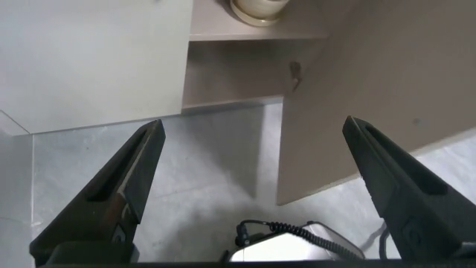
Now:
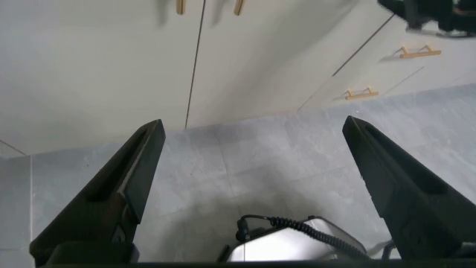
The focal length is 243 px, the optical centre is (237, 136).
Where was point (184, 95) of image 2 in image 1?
[179, 74]
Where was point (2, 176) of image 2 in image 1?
[6, 151]
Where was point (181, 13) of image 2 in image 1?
out of view
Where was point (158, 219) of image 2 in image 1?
[154, 200]
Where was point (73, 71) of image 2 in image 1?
[76, 41]
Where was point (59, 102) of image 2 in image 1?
[63, 73]
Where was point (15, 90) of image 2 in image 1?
[23, 58]
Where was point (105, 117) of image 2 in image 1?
[104, 93]
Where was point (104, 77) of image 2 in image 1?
[104, 49]
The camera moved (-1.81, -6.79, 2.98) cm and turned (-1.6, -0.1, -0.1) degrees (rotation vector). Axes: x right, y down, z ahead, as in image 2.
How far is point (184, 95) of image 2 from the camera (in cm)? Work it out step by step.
Same point in image 1: (179, 74)
Lens distortion: small
With the camera's turn undone = (179, 74) rotated by (1.6, 0.1, 0.1) degrees = (179, 67)
Disparity in y = 67 - 95 = -28 px
Pixels from centre = 67 - 136 = -69 px
Depth = (focal length · move down - pixels from centre · move ahead) / disparity = (243 · (-6.79) - (-69) · 2.98) / (-28) = (-1649.97 - (-205.62)) / (-28) = -1444.35 / (-28) = 51.6 cm
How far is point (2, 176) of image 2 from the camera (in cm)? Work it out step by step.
Same point in image 1: (6, 151)
Lens distortion: small
With the camera's turn undone = (6, 151) rotated by (1.6, 0.1, 0.1) degrees = (7, 144)
Disparity in y = 144 - 176 = -32 px
Pixels from centre = 144 - 136 = 8 px
Depth = (focal length · move down - pixels from centre · move ahead) / disparity = (243 · (-6.79) - 8 · 2.98) / (-32) = (-1649.97 - 23.84) / (-32) = -1673.81 / (-32) = 52.3 cm
